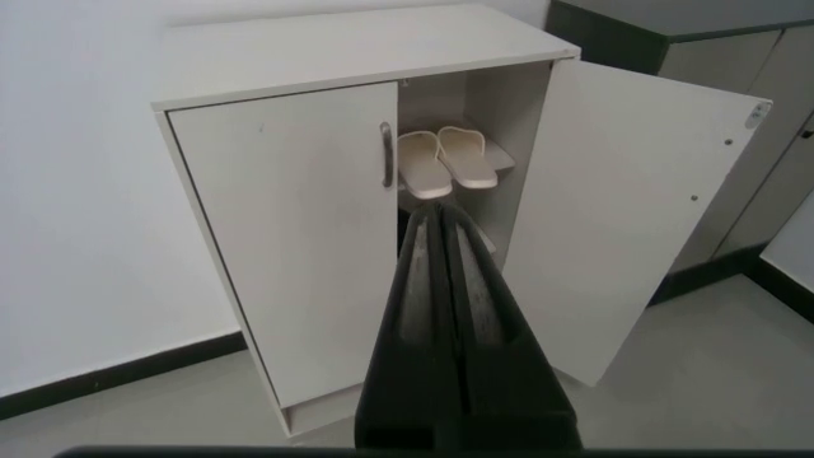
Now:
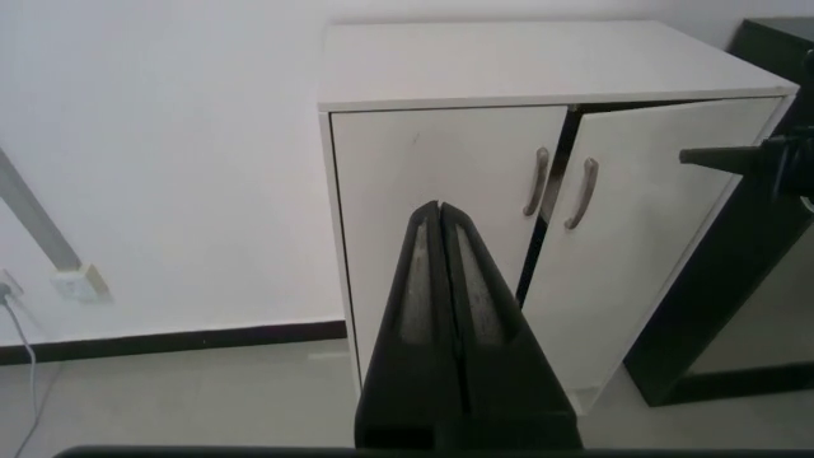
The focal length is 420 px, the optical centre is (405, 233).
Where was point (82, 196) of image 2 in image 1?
out of view
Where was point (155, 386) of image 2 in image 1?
[43, 446]
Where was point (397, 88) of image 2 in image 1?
[231, 82]
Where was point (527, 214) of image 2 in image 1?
[386, 186]
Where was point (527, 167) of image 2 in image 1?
[374, 142]
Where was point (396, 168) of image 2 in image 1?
[247, 159]
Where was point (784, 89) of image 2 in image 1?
[570, 52]
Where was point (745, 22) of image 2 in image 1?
[552, 1]
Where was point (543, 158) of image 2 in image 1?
[387, 132]
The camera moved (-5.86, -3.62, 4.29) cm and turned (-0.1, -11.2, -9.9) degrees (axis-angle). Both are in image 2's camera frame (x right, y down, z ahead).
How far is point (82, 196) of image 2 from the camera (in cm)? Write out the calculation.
Match in image 1: out of view, so can't triangulate
Depth ≈ 80.1 cm
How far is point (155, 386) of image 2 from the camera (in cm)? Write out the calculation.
Match in image 1: (43, 446)
Lens distortion: small
Without the rotation = (43, 446) rotated by (0.1, 11.2, 9.9) degrees = (141, 366)
Parallax in y = 366 - 386 = -20 px
Pixels from centre = 366 - 233 = 133 px
Depth = (focal length * move down - pixels from centre * move ahead) / parallax = (420 * (-3.62) - 133 * 4.29) / (-20) = (-1520.4 - 570.57) / (-20) = -2090.97 / (-20) = 104.5 cm
